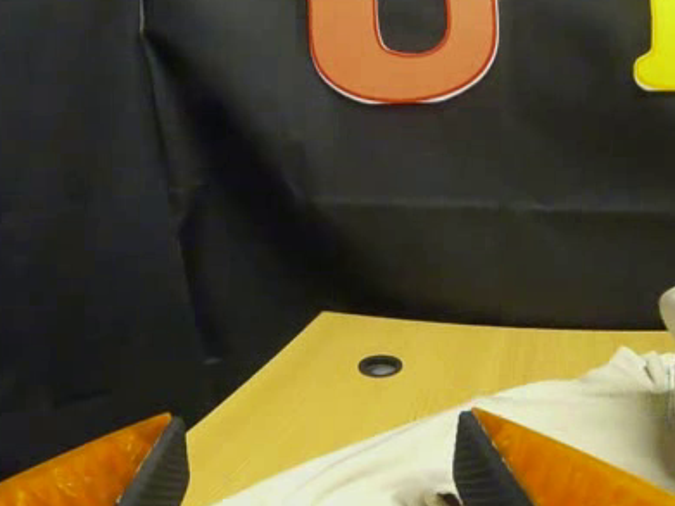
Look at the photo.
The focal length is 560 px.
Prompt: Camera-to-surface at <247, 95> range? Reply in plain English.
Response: Estimated at 72.8 centimetres.

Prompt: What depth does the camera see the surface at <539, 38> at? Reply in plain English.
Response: That's 58.8 centimetres.

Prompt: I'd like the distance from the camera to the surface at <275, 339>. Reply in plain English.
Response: Around 86.7 centimetres.

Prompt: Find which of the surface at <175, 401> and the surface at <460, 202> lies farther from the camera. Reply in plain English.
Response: the surface at <175, 401>

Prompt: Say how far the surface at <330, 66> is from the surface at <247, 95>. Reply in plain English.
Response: I get 12.6 centimetres.

